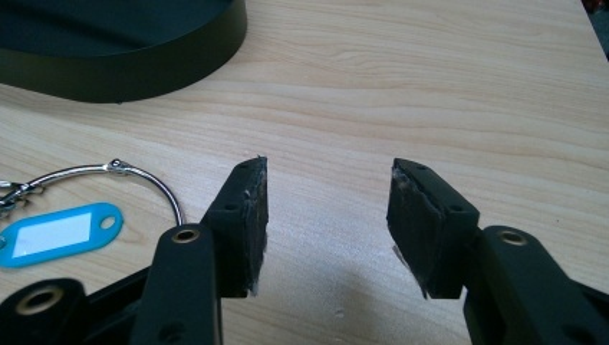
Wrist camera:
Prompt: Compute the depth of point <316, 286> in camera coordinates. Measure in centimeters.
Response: About 12.4 centimeters

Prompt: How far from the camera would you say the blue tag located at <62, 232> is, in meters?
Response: About 0.131 meters

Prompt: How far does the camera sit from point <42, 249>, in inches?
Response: About 5.0 inches

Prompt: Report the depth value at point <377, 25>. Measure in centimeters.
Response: About 23.3 centimeters

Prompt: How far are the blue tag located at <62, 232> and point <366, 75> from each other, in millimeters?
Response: About 180 millimeters

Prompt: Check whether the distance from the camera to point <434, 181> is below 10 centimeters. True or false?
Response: True

